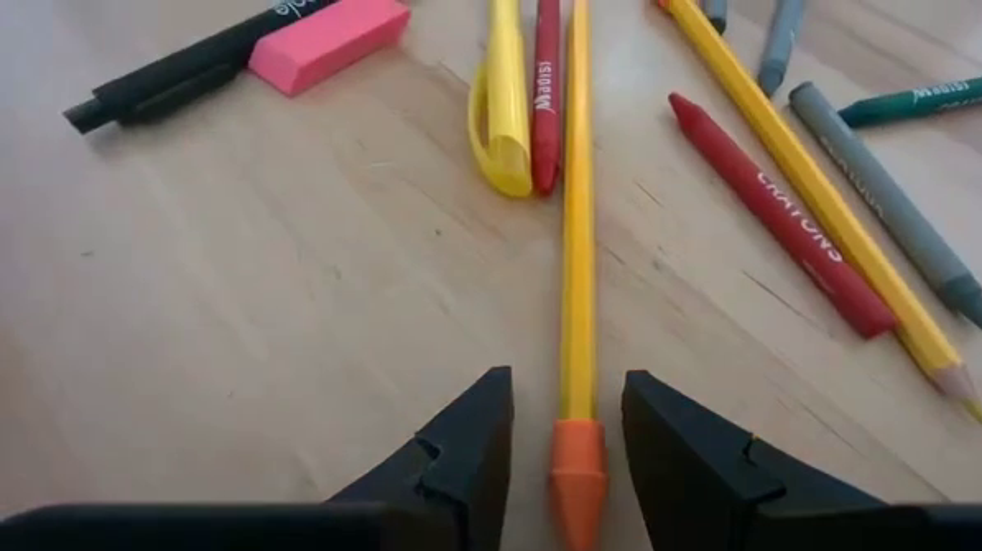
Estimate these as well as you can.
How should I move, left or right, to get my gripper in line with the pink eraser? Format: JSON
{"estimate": "left"}

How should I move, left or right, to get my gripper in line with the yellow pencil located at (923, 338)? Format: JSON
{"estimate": "right"}

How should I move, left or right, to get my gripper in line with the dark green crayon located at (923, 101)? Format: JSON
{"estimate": "right"}

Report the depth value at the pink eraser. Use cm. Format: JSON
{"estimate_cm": 15.4}

